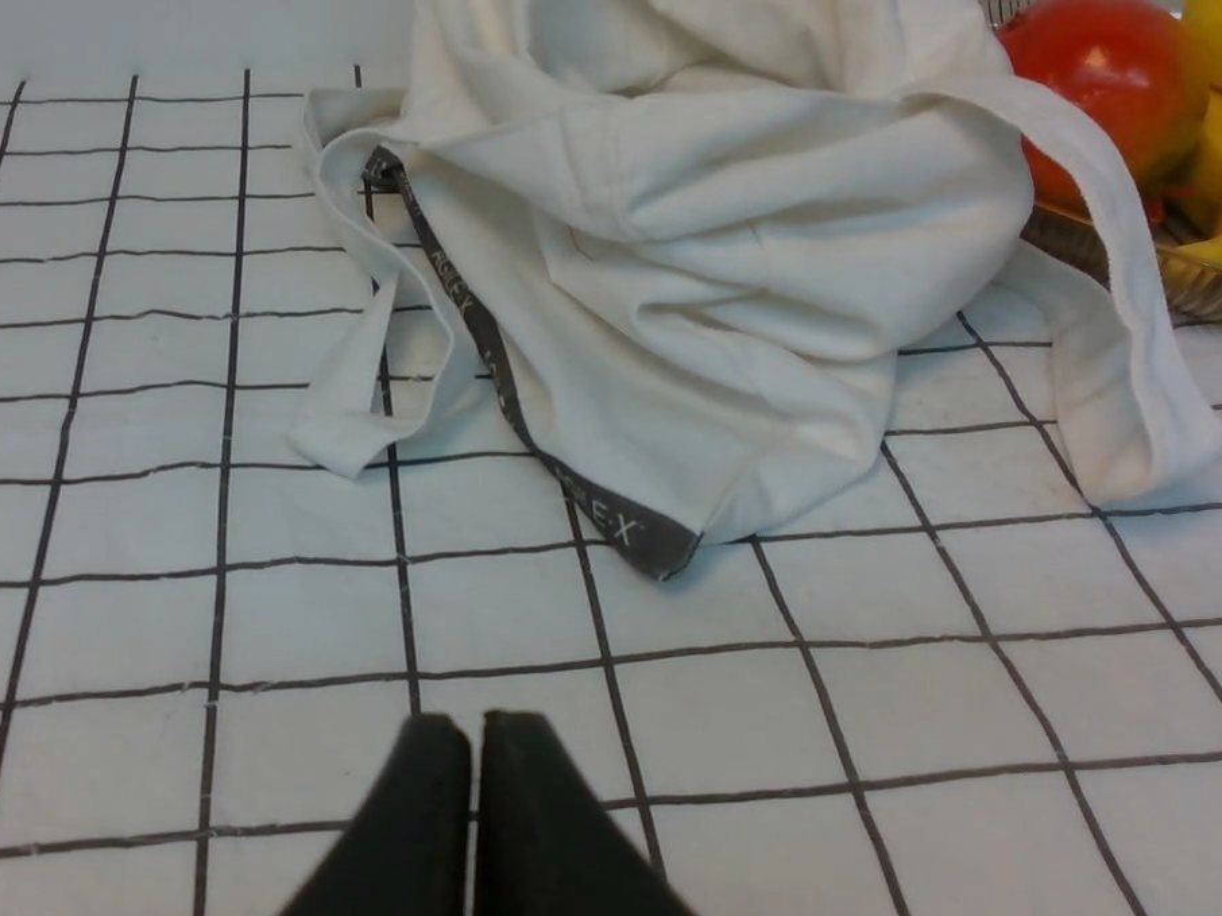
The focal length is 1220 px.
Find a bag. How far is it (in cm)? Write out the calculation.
Location: (730, 271)
Edge pixels: (375, 289), (1163, 289)
Size in pixels = 1163 − 375 = 788 px
Actual size ≈ 21.5 cm
Depth = focal length × actual size ÷ size in pixels = 1220 × 21.5 ÷ 788 = 33.3 cm
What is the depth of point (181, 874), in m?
0.250
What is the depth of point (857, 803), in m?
0.263
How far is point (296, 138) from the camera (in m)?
0.483
